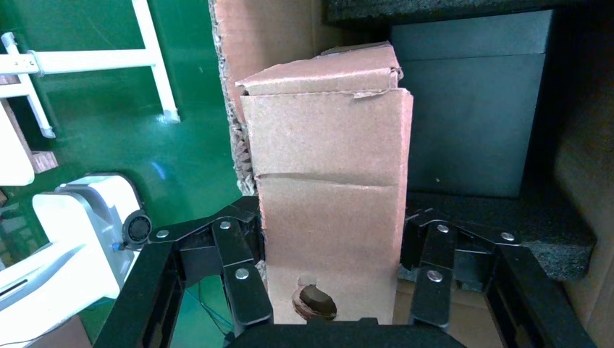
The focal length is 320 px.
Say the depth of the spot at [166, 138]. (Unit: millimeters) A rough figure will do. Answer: Approximately 1449 mm.
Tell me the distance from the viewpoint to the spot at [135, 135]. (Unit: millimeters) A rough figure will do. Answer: Approximately 1532 mm.
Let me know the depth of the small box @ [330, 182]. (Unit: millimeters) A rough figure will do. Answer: Approximately 123 mm.
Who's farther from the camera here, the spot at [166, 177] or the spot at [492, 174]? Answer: The spot at [166, 177].
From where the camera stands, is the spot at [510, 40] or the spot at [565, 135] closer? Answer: The spot at [510, 40].
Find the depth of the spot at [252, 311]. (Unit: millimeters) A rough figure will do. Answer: Approximately 82 mm.
